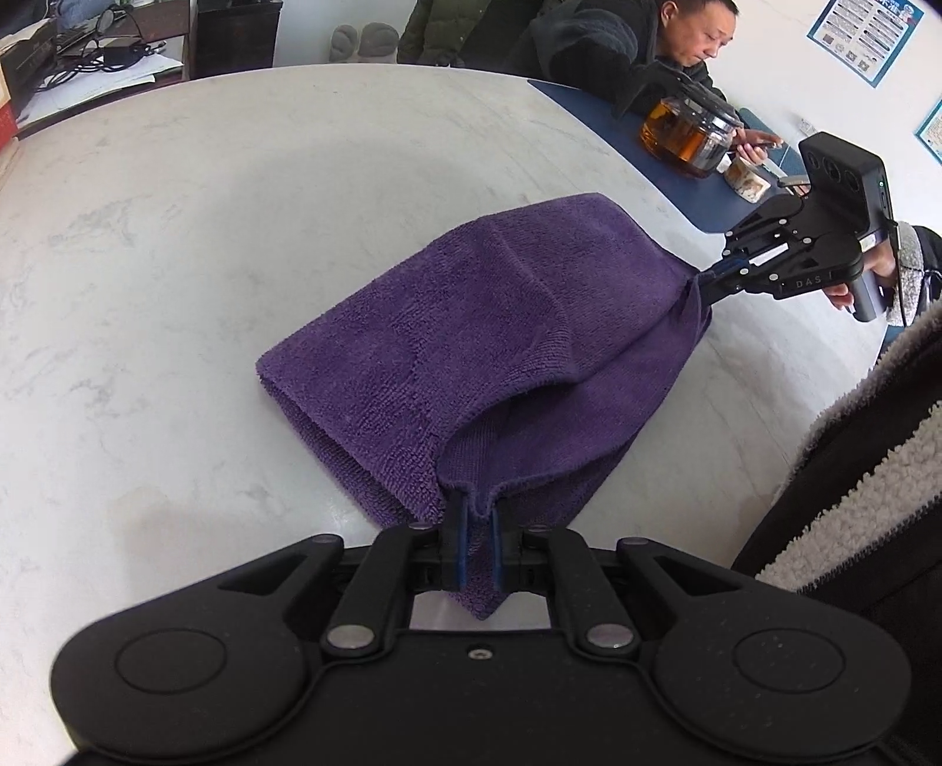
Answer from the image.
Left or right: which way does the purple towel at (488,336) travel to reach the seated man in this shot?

Right.

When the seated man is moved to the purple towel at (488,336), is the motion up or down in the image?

Down.

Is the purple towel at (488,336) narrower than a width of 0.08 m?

No.

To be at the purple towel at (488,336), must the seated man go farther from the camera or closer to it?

Closer.

